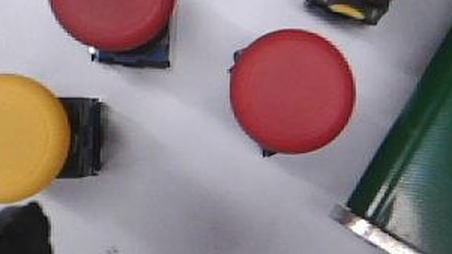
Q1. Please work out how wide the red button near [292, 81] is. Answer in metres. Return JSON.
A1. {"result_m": 0.037}

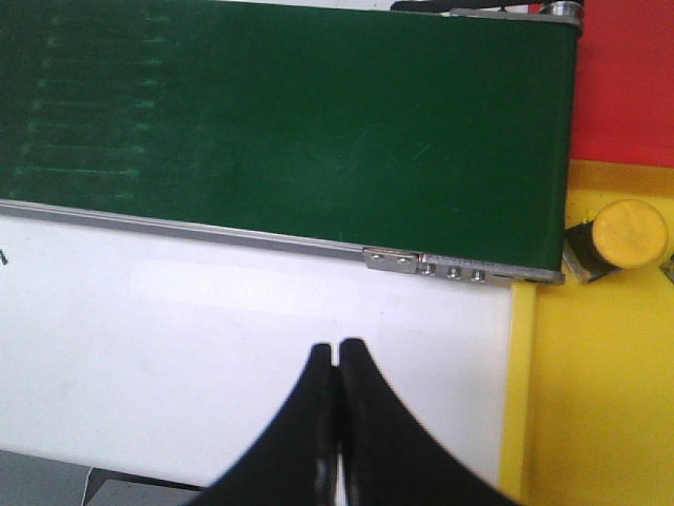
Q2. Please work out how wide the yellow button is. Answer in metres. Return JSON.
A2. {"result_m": 0.038}

